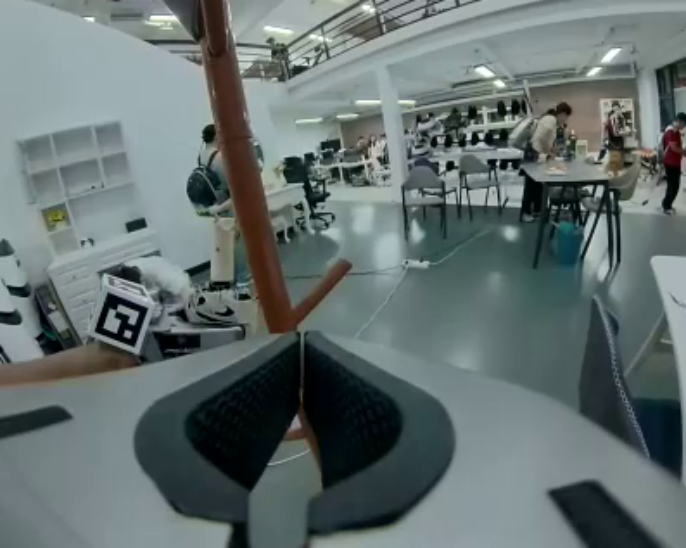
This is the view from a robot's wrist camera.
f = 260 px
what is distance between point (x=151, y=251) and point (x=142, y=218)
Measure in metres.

0.44 m

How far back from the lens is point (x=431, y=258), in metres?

2.58 m

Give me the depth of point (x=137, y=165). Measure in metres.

1.95 m

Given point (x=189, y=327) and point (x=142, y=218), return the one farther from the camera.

Point (x=142, y=218)

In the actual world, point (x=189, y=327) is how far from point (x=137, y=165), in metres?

2.69 m

